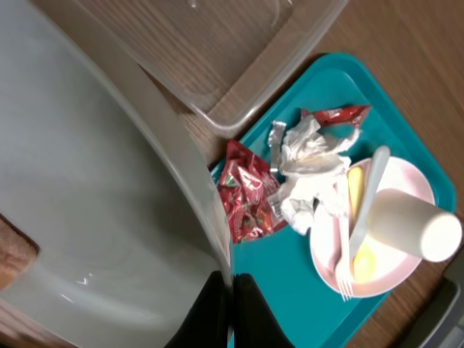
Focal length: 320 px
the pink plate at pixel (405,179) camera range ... 15.8 inches
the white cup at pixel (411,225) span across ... 2.5 inches
